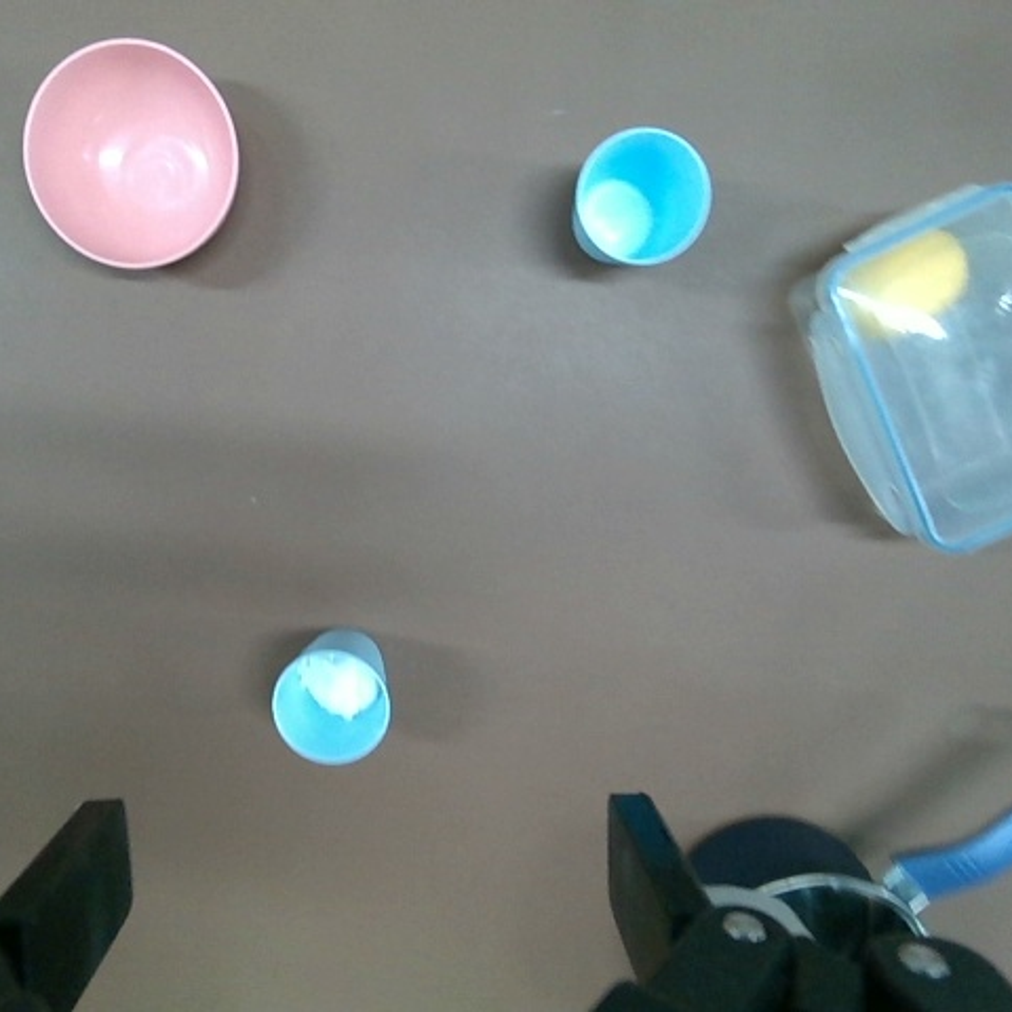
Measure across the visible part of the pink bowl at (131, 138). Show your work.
True size: about 13.3 cm
Edge pixels: (24, 153), (237, 153)
Size in pixels = 237 - 24 = 213 px
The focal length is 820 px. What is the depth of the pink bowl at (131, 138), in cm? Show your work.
Distance from the camera = focal length * true size / size in pixels = 820 * 13.3 / 213 = 51.2 cm
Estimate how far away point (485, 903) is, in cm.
64.0
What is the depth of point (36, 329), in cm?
57.1
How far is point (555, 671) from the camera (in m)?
0.61
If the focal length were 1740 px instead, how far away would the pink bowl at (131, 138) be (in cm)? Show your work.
Distance from the camera = focal length * true size / size in pixels = 1740 * 13.3 / 213 = 108.6 cm
